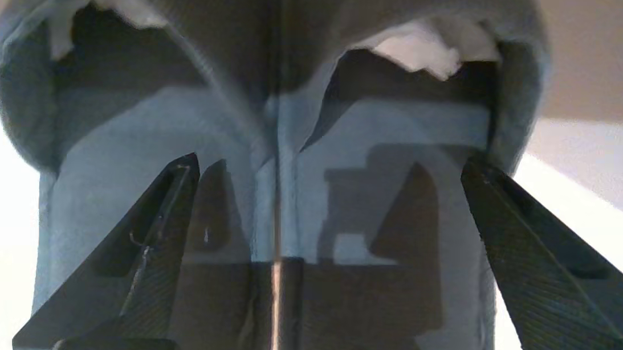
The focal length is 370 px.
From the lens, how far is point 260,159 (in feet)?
0.411

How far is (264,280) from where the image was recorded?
122 mm

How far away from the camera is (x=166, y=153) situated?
0.125 meters

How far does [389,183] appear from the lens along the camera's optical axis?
126mm

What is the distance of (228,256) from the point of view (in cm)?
12.2

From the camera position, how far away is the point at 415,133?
0.127 m

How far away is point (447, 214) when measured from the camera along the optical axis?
0.124m

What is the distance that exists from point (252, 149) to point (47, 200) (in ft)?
0.232

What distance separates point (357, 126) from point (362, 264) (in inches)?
1.84

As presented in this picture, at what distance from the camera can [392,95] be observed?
0.127 m

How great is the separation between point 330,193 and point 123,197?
70 mm

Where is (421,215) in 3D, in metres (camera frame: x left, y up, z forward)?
(-0.037, -0.014, 0.125)

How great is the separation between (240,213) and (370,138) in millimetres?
51

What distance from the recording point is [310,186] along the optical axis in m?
0.124

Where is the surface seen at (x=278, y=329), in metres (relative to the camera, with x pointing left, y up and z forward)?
(0.011, -0.051, 0.121)

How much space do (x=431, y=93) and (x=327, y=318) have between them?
0.084 meters

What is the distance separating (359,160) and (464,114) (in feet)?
0.127

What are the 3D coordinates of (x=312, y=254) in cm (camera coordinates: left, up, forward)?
(0.0, -2.6, 12.2)
